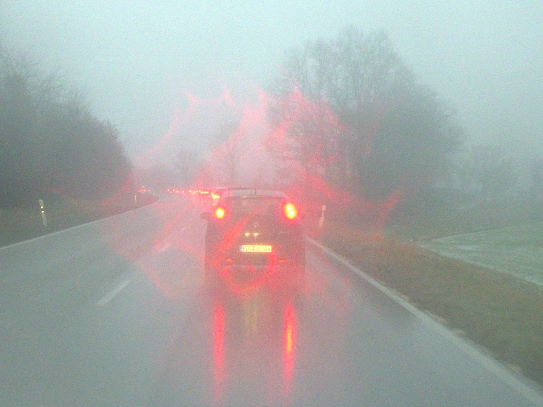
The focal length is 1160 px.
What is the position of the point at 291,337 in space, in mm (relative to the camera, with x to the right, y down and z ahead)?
(311, 2098, 18252)

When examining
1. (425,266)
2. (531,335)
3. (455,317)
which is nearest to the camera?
(531,335)

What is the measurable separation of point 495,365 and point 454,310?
443 centimetres

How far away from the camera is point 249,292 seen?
18.2 metres

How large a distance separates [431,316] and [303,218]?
516cm

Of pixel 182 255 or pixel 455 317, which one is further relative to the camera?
pixel 182 255

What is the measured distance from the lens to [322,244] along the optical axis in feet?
59.7

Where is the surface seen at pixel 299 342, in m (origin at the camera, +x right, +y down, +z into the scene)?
(0.44, 2.16, 18.24)

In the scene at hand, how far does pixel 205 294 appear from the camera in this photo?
18168 millimetres

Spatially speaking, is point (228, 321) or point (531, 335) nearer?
point (531, 335)

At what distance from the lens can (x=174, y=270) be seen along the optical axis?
18.1 meters

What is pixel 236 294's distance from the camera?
59.8 feet

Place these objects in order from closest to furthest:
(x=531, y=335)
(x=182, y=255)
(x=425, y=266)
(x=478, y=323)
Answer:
(x=531, y=335), (x=478, y=323), (x=182, y=255), (x=425, y=266)

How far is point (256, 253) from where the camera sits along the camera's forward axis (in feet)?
59.7

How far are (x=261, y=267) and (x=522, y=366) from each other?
8.53 m

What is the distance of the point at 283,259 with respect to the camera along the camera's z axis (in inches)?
717

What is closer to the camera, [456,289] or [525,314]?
[525,314]

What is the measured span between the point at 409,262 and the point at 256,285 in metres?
4.94

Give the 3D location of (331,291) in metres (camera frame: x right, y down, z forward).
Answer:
(0.93, 1.38, 18.29)

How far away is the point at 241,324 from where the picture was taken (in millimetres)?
18119

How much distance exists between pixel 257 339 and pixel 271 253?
1.35 meters

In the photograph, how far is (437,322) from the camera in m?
13.4

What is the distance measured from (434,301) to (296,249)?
3.40m
